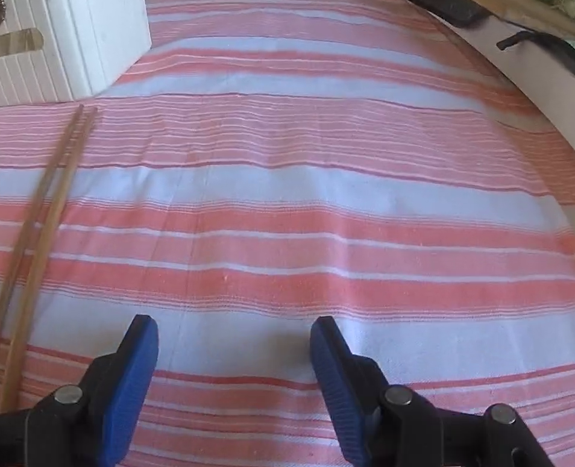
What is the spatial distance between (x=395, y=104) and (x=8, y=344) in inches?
10.41

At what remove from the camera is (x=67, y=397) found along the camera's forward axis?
6.6cm

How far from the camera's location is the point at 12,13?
0.174 m

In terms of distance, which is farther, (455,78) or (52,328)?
(455,78)

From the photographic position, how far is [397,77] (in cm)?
27.5

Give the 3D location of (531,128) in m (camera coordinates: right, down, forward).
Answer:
(0.207, -0.083, 0.250)

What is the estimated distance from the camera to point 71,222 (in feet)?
0.516

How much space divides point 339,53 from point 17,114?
276mm

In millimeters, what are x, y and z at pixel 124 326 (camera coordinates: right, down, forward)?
(-60, 35, 126)

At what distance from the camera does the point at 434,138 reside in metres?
0.219

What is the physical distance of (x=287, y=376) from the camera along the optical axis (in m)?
0.118

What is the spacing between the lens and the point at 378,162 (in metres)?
0.197

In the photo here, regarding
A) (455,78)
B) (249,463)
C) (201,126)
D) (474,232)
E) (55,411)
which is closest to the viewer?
(55,411)

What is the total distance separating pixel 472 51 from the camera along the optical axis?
36.2 cm

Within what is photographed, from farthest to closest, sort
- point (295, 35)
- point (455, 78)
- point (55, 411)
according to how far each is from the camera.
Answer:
point (295, 35)
point (455, 78)
point (55, 411)

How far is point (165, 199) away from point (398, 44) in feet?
0.968

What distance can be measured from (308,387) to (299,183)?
0.099m

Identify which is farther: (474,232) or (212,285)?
(474,232)

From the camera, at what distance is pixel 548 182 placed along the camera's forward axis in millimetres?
202

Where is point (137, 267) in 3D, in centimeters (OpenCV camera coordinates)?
(-6.2, 1.5, 14.4)

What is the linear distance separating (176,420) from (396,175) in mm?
156

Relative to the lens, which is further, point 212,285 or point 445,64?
point 445,64

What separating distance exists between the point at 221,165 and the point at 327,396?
0.130 m
